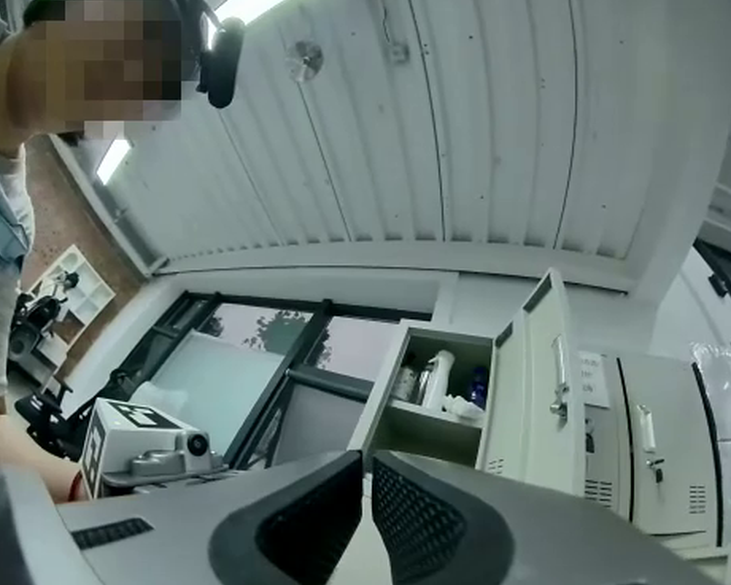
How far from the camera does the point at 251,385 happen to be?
5.223 ft

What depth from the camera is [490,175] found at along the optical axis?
1.223 metres

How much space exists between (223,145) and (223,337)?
1.733m

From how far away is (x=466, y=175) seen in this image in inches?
50.35

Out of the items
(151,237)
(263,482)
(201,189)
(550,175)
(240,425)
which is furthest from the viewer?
(151,237)

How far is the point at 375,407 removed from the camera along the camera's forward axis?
512 millimetres

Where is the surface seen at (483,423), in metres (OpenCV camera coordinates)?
(0.248, 0.265, 0.419)

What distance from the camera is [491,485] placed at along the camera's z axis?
58mm

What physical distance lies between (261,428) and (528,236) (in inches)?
80.49

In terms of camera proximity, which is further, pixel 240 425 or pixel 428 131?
pixel 240 425

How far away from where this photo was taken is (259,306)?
7.924 ft

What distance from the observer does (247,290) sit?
248.0cm

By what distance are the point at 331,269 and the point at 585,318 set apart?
1691 mm

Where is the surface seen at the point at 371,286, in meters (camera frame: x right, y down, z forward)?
(0.039, -0.041, 1.718)

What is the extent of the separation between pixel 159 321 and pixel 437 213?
3678 millimetres

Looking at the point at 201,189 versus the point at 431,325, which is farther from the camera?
the point at 201,189

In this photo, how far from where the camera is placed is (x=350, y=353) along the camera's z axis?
64.04 inches

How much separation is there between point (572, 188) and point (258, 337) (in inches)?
98.44

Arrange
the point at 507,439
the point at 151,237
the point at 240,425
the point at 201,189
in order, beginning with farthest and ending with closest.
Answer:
1. the point at 151,237
2. the point at 201,189
3. the point at 240,425
4. the point at 507,439

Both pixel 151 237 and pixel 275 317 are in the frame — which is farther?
pixel 151 237

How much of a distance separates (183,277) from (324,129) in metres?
2.924

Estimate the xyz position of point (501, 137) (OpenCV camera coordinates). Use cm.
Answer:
(69.0, -82.6, 107.6)

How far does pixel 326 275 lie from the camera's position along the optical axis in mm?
1837
